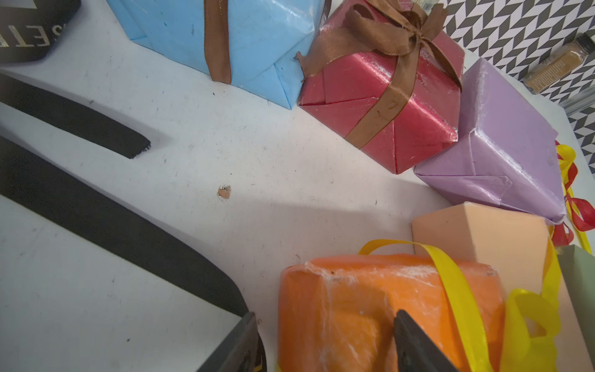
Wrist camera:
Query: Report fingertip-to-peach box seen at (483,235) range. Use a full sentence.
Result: The Euclidean distance from the gripper fingertips to the peach box seen at (483,235) is 16.7 cm.
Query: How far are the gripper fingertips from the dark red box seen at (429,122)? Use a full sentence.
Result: From the fingertips, the distance to the dark red box seen at (429,122) comes to 16.5 cm.
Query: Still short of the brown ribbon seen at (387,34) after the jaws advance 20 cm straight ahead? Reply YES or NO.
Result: NO
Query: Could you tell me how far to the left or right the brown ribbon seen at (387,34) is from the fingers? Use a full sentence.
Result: Relative to the jaws, the side-to-side position of the brown ribbon seen at (387,34) is 5.6 cm right.
